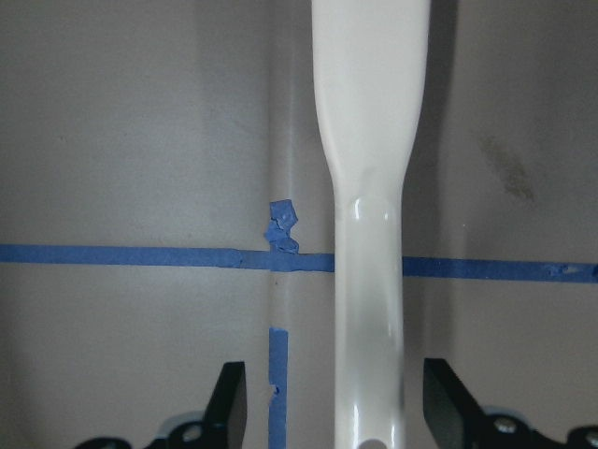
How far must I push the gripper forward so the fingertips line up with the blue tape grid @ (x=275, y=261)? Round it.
6 centimeters
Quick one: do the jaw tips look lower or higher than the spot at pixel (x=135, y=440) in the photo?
higher
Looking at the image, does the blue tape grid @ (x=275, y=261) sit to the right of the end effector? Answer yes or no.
no
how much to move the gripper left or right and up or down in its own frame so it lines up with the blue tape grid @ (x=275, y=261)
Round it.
left by 2 centimeters, up by 3 centimeters
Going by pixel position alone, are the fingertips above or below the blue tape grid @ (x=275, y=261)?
below
